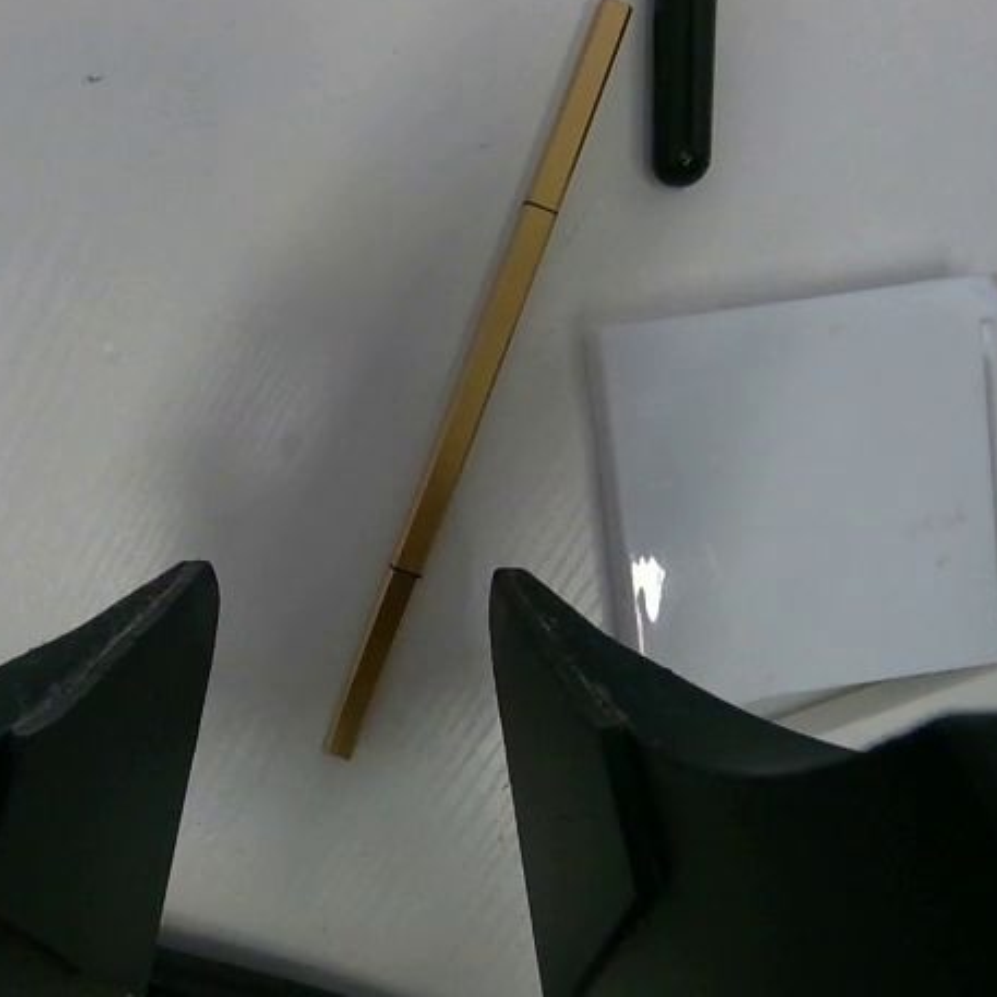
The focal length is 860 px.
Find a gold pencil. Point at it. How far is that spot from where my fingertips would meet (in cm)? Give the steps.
Where the fingertips would meet: at (353, 584), depth ≈ 14.9 cm
Gold pencil: at (481, 365), depth ≈ 16.1 cm
Forward = object depth - fingertip depth = 16.1 - 14.9 = 1.2 cm
Right of the fingertips ≈ 2.4 cm
Down from the fingertips ≈ -4.0 cm
Total distance = √(forward² + right² + down²) = √(1.2² + 2.4² + (-4.0)²) = 4.8 cm
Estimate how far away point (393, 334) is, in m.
0.16
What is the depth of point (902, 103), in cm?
15.7
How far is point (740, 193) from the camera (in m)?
0.16
